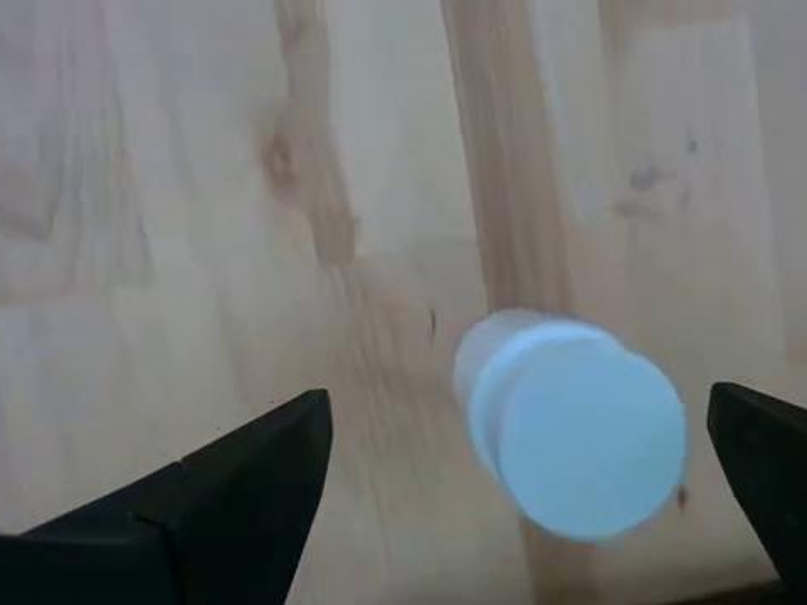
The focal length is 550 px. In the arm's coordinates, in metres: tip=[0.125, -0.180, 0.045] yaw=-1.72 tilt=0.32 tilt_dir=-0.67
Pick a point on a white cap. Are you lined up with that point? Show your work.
White cap: pixel (572, 402)
Where the gripper would land: (517, 403)
Offset right in the picture ≈ 0.004 m
Offset up in the picture ≈ 0.004 m
Picture right, in the arm's axes = (cos(yaw), sin(yaw)) = (cos(-1.72), sin(-1.72)) = (-0.149, -0.989)
Picture up, in the arm's axes = (-sin(yaw), cos(yaw)) = (0.989, -0.149)
Move = offset right × picture right + offset up × picture up = 0.004 × (-0.149, -0.989) + 0.004 × (0.989, -0.149) = (0.003, -0.005) m
Goal = tip + move = (0.125, -0.180) + (0.003, -0.005) = (0.128, -0.185) m
Length of the move = √(0.003² + (-0.005)²) = 0.006 m
Lined up (within 0.02 m)? 0.006 < 0.02, so yes
